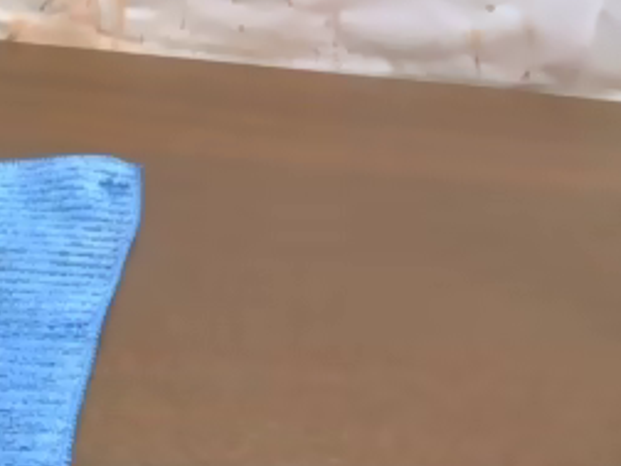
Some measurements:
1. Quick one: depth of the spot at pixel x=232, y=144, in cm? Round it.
50 centimetres.
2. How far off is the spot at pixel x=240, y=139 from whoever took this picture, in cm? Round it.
51 centimetres.
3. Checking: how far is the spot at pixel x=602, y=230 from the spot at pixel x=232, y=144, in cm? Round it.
23 centimetres.
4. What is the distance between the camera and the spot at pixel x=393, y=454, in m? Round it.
0.32 metres.
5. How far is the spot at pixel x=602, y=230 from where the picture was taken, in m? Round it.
0.48 metres.
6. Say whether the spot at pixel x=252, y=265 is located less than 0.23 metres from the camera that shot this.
Nope.
